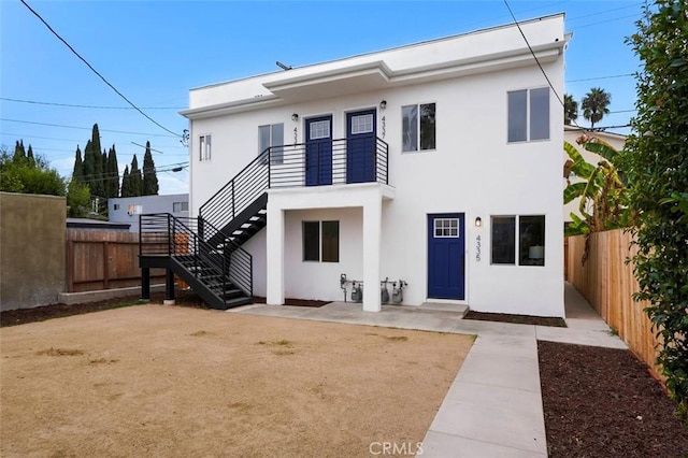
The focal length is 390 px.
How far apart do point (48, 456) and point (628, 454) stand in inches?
194

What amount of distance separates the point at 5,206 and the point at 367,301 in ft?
30.7

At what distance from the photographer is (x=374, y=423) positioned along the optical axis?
3.93 metres

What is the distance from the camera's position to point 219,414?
13.6 feet

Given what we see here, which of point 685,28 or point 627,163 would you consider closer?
point 685,28

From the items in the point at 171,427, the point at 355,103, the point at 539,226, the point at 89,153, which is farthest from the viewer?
the point at 89,153

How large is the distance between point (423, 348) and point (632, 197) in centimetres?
462

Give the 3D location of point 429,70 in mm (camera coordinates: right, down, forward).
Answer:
(2234, -4146, 10203)

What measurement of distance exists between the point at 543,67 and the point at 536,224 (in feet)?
12.3

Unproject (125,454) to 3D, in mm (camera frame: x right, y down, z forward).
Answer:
(-1869, 1924, 3334)

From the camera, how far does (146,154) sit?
47000 millimetres

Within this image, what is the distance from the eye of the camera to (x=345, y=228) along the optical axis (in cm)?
1148

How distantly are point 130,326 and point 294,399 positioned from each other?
566 centimetres

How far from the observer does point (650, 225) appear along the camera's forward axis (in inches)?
101

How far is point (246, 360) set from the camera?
6043 millimetres

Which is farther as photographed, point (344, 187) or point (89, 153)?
point (89, 153)

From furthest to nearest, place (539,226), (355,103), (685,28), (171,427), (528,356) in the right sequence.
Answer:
(355,103) > (539,226) > (528,356) > (171,427) > (685,28)

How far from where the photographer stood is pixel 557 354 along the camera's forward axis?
21.0ft

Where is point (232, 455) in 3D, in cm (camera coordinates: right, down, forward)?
(-95, 193, 332)

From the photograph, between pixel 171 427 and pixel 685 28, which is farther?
pixel 171 427

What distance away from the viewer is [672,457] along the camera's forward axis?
128 inches

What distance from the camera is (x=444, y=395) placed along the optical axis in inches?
183

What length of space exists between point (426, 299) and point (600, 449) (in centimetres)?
706
